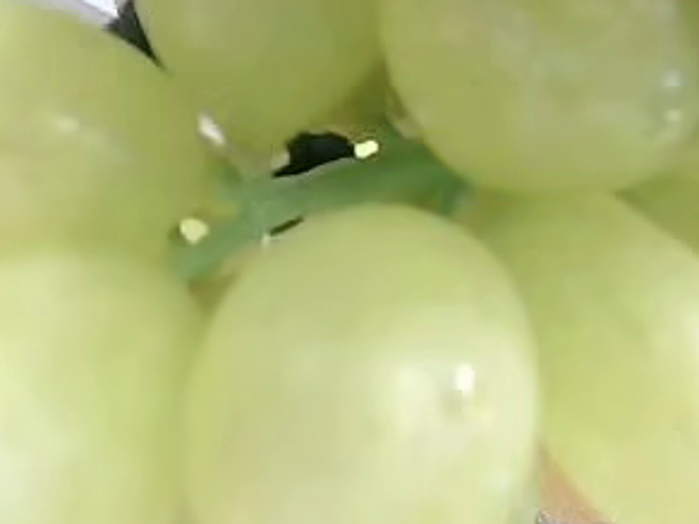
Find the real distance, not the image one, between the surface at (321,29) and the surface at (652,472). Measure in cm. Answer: 4.7 cm
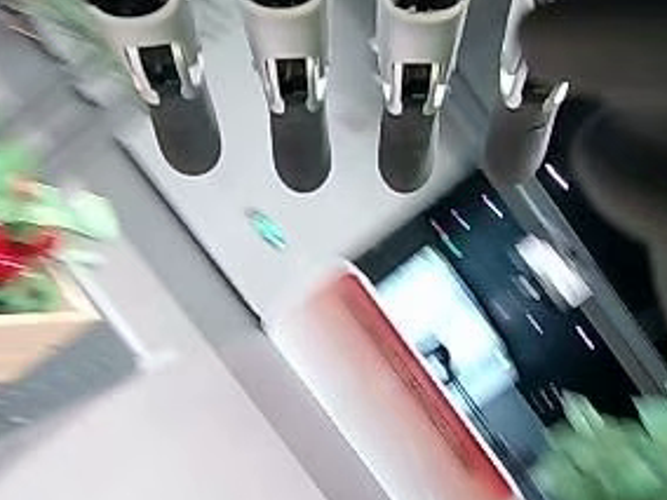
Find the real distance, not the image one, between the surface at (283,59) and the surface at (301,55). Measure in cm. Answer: 0.5 cm
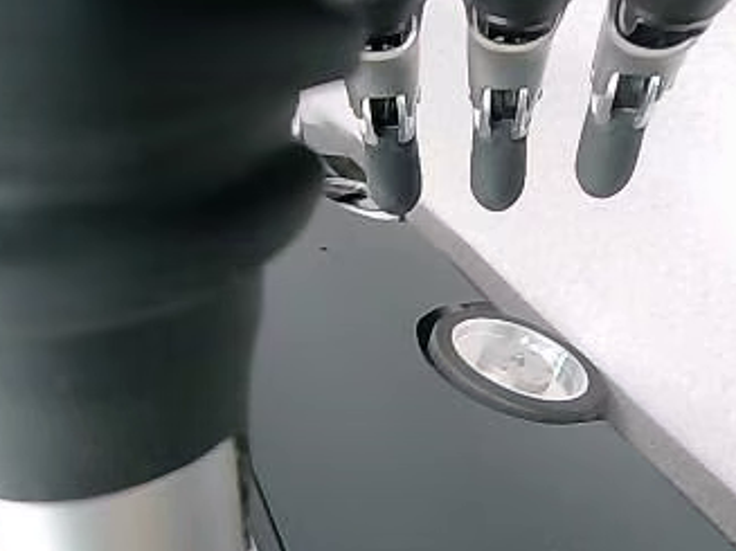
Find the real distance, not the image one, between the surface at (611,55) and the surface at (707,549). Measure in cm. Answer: 48.4 cm
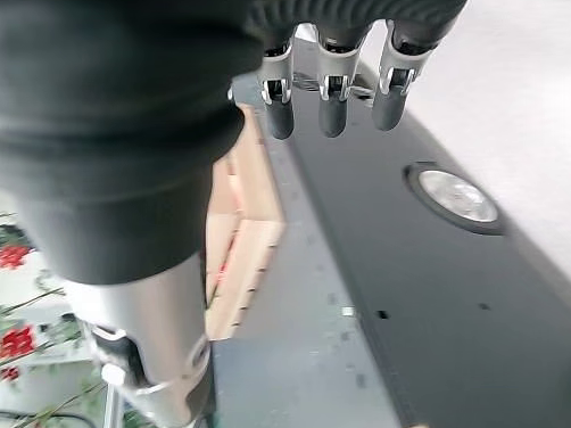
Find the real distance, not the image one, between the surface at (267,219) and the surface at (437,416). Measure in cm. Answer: 32.9 cm
